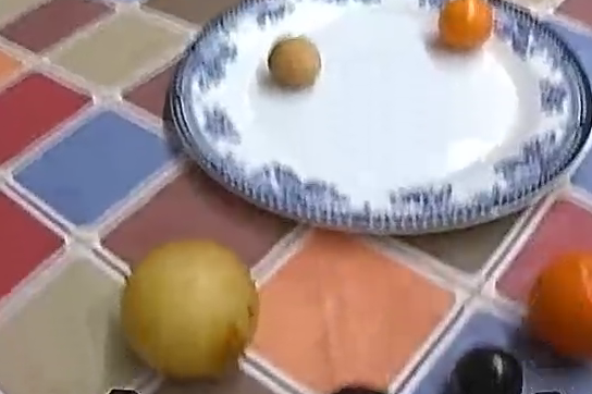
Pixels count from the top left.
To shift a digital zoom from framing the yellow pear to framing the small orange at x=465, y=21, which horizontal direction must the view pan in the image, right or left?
Right.
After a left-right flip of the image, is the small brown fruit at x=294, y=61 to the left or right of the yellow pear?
Left.
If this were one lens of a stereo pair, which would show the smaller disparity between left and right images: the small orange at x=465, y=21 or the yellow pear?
The small orange.
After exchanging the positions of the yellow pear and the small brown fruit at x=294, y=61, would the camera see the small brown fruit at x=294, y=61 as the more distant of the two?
No.
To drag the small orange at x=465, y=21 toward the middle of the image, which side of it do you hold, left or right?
Left.
